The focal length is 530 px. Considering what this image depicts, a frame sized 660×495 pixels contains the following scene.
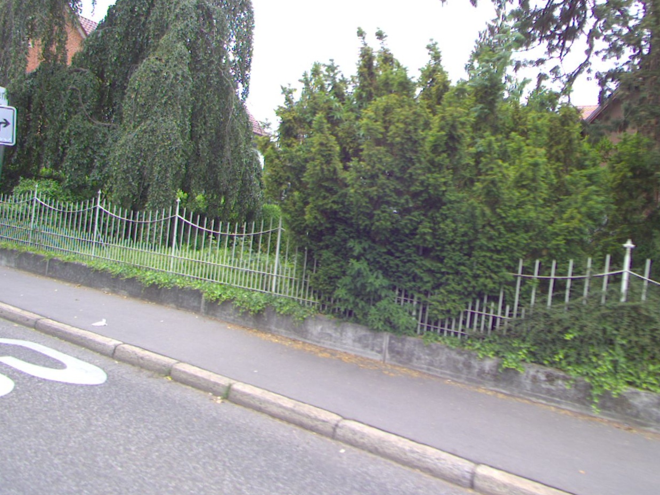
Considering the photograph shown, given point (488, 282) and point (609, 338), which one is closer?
point (609, 338)

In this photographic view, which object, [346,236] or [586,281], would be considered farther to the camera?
[346,236]

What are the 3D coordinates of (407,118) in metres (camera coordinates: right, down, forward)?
(0.80, -1.28, 5.35)

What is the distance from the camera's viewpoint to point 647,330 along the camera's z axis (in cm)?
473

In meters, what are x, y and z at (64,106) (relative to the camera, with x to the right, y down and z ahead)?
(-7.59, -3.91, 15.81)

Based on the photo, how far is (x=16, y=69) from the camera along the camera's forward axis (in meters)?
13.4

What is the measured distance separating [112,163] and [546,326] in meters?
12.7

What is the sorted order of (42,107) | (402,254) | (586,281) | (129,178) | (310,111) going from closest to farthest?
(586,281)
(402,254)
(310,111)
(129,178)
(42,107)

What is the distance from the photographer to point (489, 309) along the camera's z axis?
5.77 metres

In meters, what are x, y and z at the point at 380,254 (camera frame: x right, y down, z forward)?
(0.61, 0.08, 6.26)

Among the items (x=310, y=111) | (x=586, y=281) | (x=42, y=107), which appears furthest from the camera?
(x=42, y=107)

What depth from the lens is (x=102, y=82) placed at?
57.5ft

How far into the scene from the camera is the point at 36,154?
61.2 ft

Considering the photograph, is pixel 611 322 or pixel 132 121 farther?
pixel 132 121

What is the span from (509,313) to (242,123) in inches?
472

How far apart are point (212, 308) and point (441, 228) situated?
12.7 feet

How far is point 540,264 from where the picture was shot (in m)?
5.66

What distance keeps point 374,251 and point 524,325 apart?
1.94 metres

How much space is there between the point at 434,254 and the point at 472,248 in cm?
43

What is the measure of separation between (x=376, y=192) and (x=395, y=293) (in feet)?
4.68

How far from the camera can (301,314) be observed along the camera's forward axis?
6.95 m

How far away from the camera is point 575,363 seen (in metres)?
5.07

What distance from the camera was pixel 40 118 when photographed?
1836 centimetres
